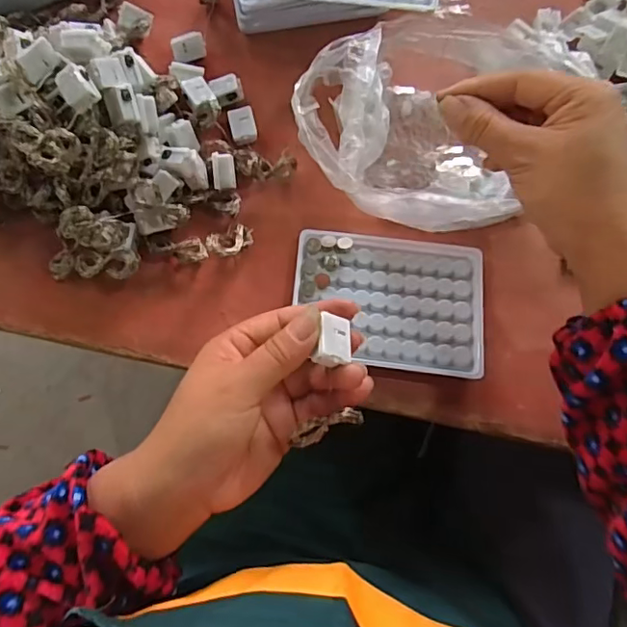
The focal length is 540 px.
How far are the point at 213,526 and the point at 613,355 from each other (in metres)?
0.294

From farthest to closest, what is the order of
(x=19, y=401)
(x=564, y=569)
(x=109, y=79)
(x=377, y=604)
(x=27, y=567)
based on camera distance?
(x=19, y=401) > (x=564, y=569) > (x=109, y=79) > (x=377, y=604) > (x=27, y=567)

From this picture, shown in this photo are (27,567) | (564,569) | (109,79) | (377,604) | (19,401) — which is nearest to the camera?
(27,567)

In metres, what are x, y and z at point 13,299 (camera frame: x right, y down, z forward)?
(-0.222, -0.011, 0.374)

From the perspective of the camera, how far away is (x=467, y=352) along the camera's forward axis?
0.384 m

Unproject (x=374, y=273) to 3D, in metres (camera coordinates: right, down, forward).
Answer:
(0.041, -0.030, 0.392)

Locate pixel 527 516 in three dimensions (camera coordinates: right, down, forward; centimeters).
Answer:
(15.5, 14.9, 43.3)

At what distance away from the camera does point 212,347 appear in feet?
1.015

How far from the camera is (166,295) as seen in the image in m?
0.381

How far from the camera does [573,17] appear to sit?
469 mm

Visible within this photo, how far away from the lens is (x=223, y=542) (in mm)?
414

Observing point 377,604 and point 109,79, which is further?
point 109,79

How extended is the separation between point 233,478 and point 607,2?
492 mm

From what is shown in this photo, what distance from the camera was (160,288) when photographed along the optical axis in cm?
38.2

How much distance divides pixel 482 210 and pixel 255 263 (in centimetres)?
16.2

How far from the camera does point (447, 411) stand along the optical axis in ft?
1.253

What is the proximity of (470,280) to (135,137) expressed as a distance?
260 mm

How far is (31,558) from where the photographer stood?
0.274 metres

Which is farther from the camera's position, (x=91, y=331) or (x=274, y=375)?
(x=91, y=331)

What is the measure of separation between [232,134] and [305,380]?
20.7 centimetres

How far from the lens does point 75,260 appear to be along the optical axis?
36.8 cm

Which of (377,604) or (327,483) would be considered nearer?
(377,604)

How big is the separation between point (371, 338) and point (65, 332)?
0.704 ft
